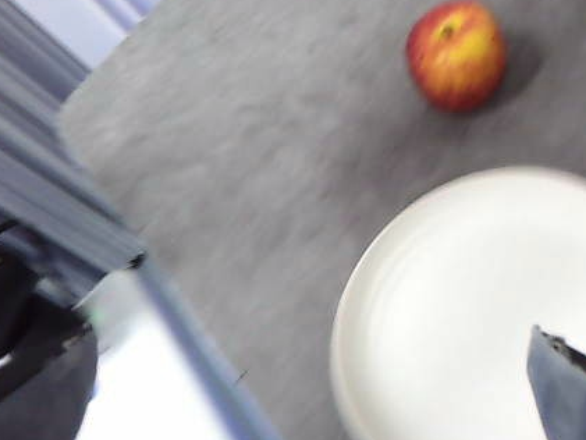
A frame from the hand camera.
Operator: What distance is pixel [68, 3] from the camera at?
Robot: Roughly 141.4 centimetres.
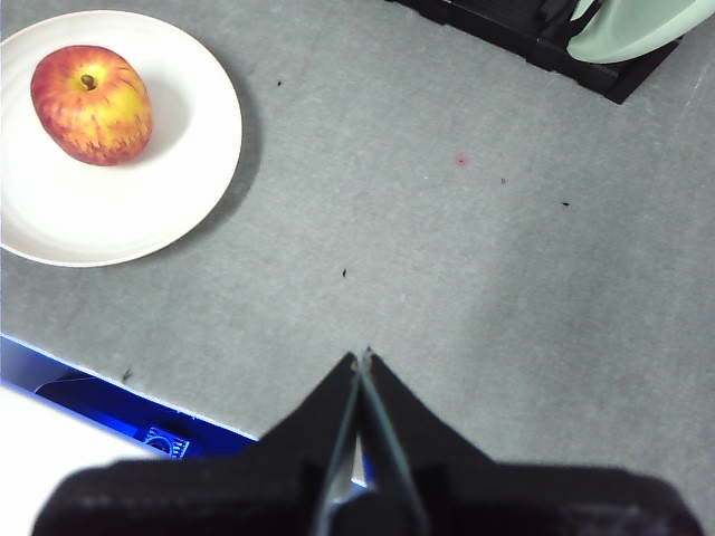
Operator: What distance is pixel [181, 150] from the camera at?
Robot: Roughly 38.1 centimetres.
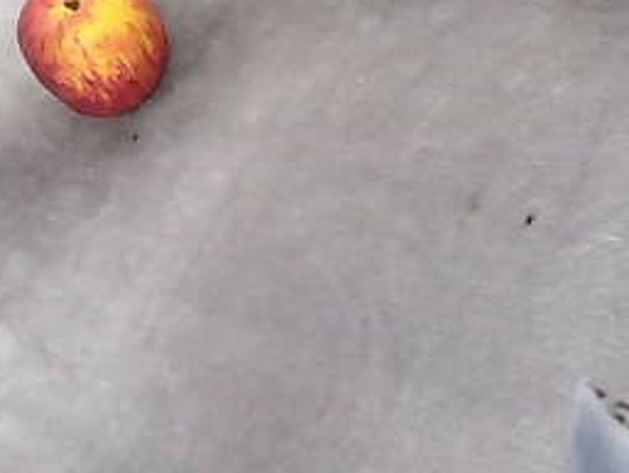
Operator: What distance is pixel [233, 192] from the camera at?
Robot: Roughly 51.2 centimetres.
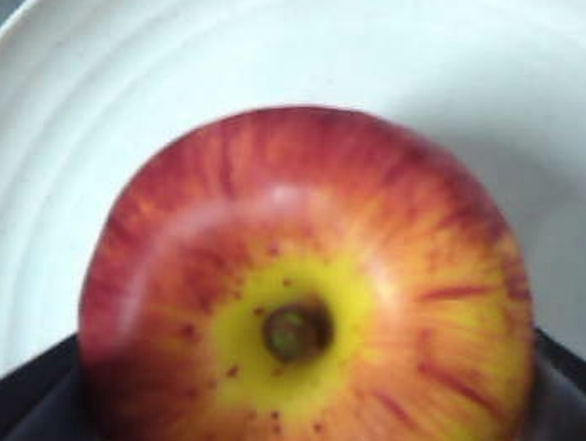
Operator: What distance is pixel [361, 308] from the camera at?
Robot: Roughly 9.7 centimetres.
